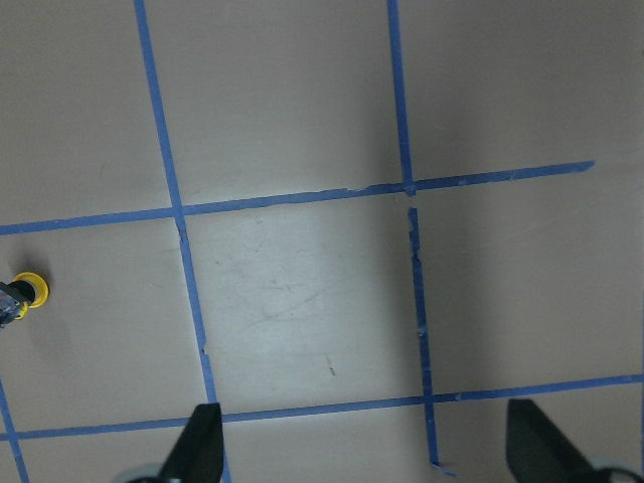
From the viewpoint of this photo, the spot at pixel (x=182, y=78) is 45.8cm away.
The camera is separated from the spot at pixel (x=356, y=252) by 49.0cm.
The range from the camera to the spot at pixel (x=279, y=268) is 49.5cm.
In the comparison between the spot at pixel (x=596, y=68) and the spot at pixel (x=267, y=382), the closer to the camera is the spot at pixel (x=596, y=68).
